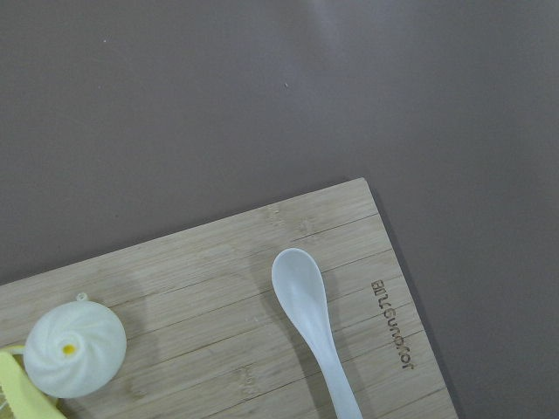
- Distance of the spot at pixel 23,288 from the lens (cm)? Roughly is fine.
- roughly 29 cm
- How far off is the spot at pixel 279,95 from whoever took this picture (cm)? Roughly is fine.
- roughly 37 cm
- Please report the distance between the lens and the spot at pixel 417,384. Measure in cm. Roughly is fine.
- roughly 31 cm
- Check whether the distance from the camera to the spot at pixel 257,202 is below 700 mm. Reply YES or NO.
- YES
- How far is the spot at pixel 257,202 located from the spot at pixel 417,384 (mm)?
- roughly 189 mm
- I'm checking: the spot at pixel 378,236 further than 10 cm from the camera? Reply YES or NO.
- YES
